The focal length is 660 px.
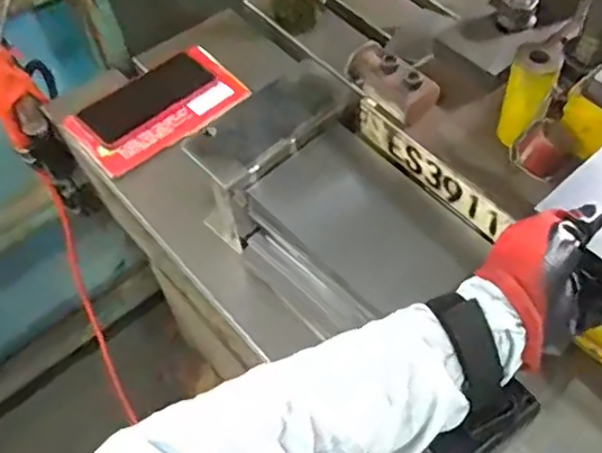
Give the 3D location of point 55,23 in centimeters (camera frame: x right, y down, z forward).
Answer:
(-39.6, -33.3, 113.4)

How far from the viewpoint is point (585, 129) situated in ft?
1.816

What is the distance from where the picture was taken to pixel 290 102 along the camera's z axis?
2.154ft

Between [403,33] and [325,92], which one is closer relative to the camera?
[325,92]

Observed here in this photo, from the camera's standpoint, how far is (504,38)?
64.7cm

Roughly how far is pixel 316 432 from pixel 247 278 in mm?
363

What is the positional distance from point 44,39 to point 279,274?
0.711 metres

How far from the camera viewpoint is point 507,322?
0.366 metres

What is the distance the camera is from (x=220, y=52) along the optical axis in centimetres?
95.6

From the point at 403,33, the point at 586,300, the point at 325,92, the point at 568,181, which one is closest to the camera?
the point at 586,300

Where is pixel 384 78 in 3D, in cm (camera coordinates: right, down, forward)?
(8.0, -14.1, 62.0)

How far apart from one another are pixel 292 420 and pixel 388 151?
0.380 metres

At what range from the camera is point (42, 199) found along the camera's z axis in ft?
4.275

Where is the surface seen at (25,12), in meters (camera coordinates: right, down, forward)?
(-0.428, -0.336, 1.096)

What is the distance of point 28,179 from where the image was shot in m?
1.295

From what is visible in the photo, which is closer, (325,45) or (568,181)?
(568,181)

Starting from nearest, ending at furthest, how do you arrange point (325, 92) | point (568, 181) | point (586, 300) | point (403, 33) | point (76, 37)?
point (586, 300) → point (568, 181) → point (325, 92) → point (403, 33) → point (76, 37)

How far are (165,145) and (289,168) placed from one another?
23.6 centimetres

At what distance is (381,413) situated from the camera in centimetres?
34.8

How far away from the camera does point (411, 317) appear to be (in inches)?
15.03

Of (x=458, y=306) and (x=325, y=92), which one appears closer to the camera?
(x=458, y=306)

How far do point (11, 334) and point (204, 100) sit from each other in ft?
3.302
